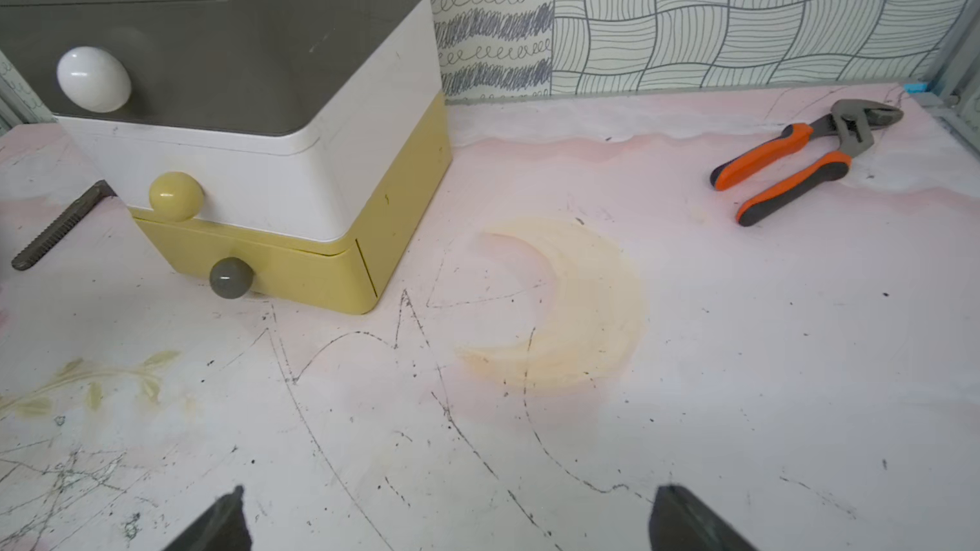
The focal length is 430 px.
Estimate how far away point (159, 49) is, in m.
0.203
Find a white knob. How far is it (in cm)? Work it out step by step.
Pixel: (94, 81)
Opposite edges: (72, 101), (115, 58)
Size in the image = √((115 − 72)² + (101 − 58)²) = 61 px
Actual size ≈ 2.8 cm
Distance = focal length × actual size ÷ size in the image = 430 × 2.8 ÷ 61 = 19.7 cm
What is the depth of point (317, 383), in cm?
29.6
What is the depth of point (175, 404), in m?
0.300
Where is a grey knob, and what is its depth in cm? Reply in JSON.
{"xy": [232, 275], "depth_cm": 30.7}
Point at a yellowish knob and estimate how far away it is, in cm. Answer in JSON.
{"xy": [176, 194], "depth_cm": 25.9}
